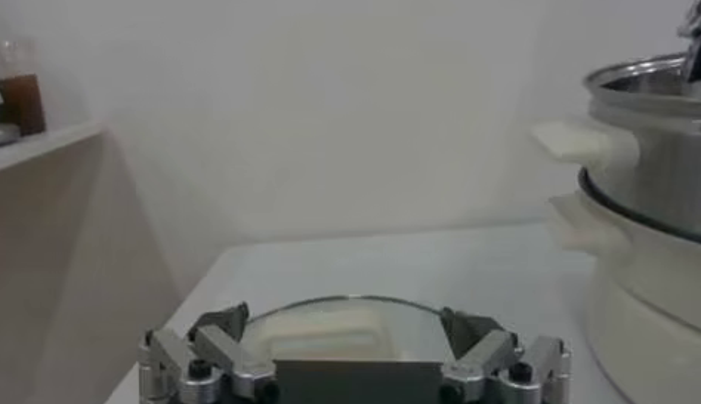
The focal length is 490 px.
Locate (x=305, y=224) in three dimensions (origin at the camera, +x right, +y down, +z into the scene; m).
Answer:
(-0.066, 0.032, 0.707)

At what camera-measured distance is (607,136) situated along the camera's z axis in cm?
29.2

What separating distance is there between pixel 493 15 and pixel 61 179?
2.180ft

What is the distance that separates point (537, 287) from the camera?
20.13 inches

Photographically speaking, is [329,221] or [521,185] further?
[329,221]

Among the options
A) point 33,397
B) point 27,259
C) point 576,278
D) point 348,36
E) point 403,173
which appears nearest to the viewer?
point 576,278

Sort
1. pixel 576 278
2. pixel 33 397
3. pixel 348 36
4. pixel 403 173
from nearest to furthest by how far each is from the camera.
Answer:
1. pixel 576 278
2. pixel 348 36
3. pixel 403 173
4. pixel 33 397

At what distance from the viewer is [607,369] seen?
36.4cm

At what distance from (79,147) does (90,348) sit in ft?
1.20

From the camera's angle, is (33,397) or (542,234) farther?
(33,397)

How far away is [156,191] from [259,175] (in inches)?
6.57

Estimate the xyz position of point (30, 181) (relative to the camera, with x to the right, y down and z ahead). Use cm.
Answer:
(-50.4, -3.3, 73.8)

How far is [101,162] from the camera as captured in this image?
0.71 meters

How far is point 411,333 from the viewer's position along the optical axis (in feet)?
1.52

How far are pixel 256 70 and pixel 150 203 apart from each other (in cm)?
26.6

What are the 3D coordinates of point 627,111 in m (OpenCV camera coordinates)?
(0.160, -0.052, 0.286)

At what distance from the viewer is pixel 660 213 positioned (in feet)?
0.91

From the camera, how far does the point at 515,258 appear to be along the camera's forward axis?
0.57 m

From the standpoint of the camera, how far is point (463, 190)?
0.66 m

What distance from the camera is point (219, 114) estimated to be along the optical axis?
0.67 meters

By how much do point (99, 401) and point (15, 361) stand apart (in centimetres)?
17.4

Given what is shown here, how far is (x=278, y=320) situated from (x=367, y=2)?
40.9 cm

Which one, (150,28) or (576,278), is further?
(150,28)
